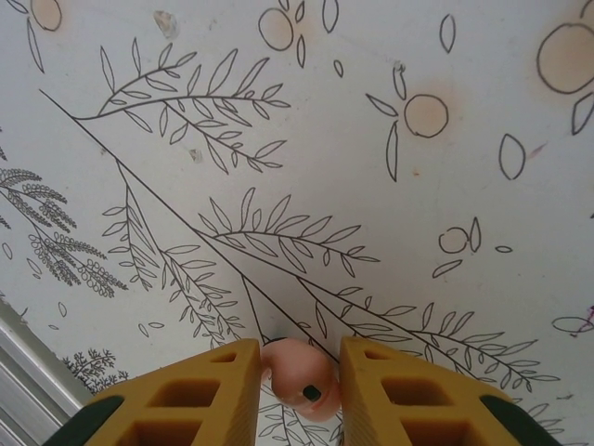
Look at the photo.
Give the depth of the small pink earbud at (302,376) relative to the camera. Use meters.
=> 0.086 metres
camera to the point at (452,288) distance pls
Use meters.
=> 0.080 metres
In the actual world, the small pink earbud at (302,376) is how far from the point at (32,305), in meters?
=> 0.096 metres
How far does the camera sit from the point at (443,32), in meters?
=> 0.065 metres
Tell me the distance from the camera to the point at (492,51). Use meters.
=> 0.064 metres
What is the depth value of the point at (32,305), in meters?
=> 0.120 metres
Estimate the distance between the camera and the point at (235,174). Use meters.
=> 0.085 metres
